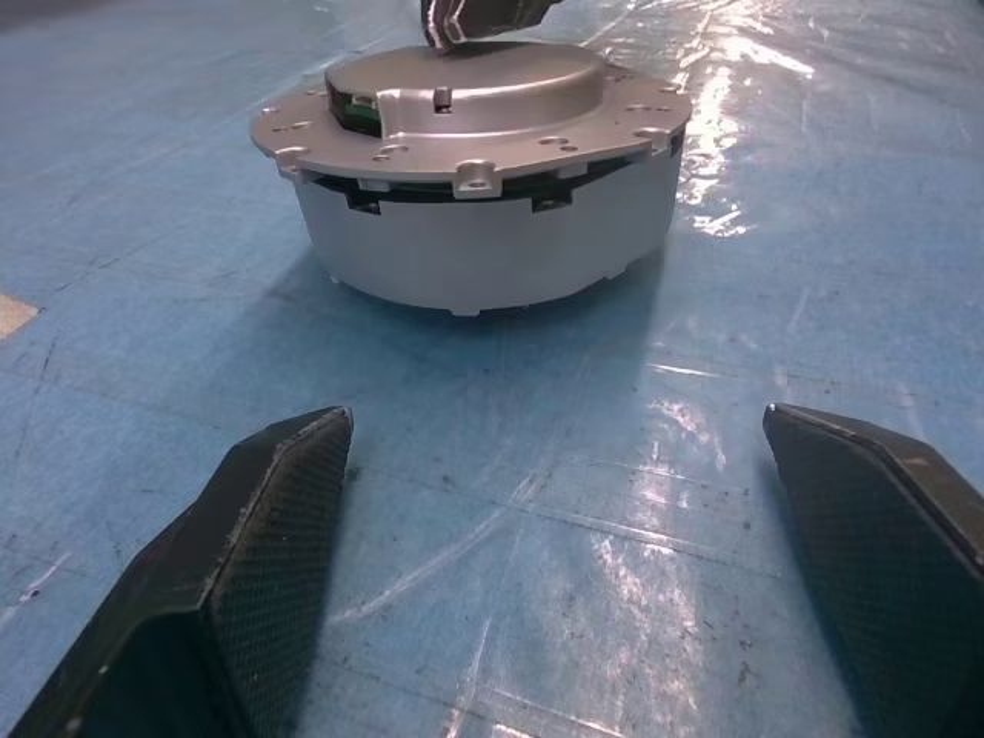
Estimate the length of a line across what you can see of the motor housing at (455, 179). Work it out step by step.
Real size: about 7.7 cm
Edges: (297, 192), (678, 162)
Apparent size = sqrt((678 - 297)^2 + (192 - 162)^2) = 382 px
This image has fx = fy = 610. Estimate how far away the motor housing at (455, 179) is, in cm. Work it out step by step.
Distance from the camera = focal length * real size / apparent size = 610 * 7.7 / 382 = 12.3 cm
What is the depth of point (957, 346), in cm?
12.7
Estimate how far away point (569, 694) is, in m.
0.082
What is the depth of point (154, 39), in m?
0.361
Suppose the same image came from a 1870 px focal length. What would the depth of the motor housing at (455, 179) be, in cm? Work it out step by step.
Distance from the camera = focal length * real size / apparent size = 1870 * 7.7 / 382 = 37.7 cm
